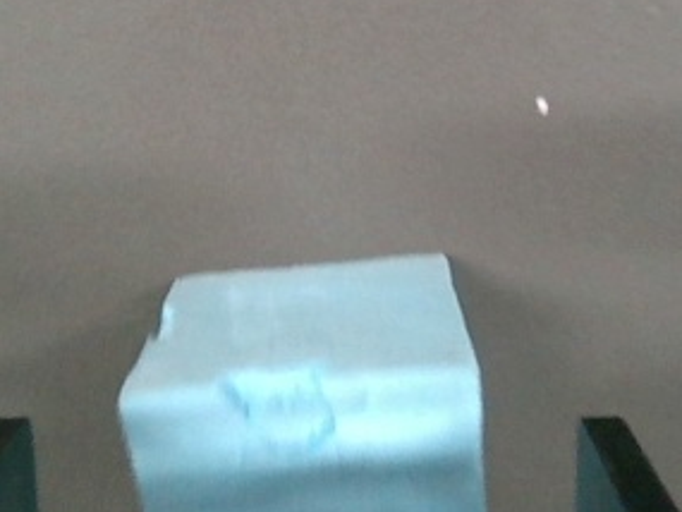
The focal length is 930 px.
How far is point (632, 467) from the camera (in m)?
0.130
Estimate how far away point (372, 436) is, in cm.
15.1
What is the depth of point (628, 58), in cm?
20.6
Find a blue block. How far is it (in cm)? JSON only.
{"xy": [302, 400], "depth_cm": 15.1}
